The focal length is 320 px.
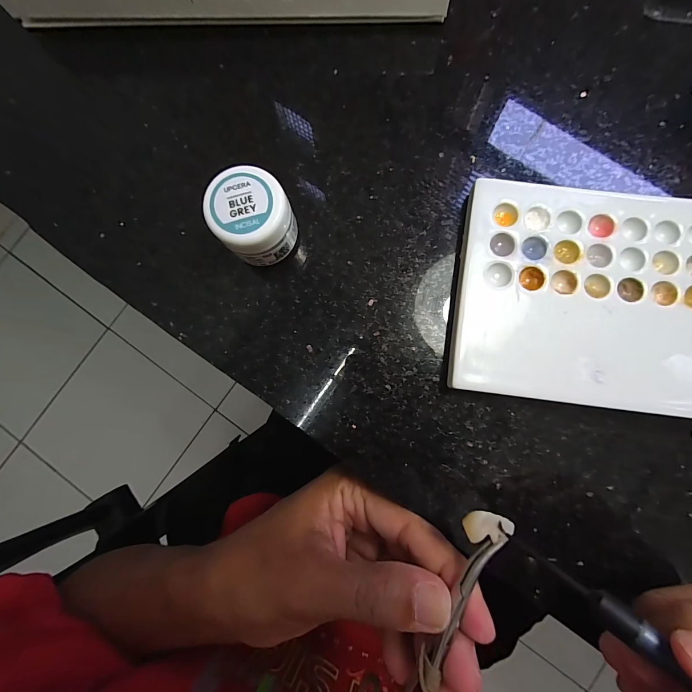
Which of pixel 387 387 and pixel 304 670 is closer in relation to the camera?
pixel 387 387

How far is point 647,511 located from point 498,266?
123 millimetres

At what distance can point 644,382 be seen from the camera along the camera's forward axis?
0.431 feet

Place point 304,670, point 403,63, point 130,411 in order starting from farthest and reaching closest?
point 130,411 → point 304,670 → point 403,63

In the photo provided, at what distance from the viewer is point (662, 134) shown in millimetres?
148

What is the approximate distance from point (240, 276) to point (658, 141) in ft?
0.682

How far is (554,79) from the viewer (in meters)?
0.155

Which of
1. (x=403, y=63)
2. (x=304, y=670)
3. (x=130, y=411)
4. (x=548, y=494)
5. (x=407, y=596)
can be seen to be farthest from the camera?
(x=130, y=411)

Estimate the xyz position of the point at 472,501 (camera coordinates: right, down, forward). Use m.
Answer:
(0.055, 0.068, 0.138)

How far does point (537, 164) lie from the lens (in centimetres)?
15.1

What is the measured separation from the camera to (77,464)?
110.4 centimetres

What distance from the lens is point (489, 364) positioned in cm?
13.3

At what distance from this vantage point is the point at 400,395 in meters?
0.146

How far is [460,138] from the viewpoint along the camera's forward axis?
0.156 m

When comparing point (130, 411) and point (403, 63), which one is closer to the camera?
point (403, 63)

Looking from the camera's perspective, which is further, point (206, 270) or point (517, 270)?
point (206, 270)

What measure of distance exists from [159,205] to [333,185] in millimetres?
85

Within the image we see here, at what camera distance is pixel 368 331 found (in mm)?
149

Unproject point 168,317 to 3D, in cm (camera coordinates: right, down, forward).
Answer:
(-8.4, -1.3, 15.6)

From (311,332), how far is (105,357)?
46.10 inches

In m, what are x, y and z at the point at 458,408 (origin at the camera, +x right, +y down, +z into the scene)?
(0.051, 0.028, 0.143)

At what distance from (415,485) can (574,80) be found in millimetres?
208

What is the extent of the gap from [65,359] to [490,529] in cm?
122.8
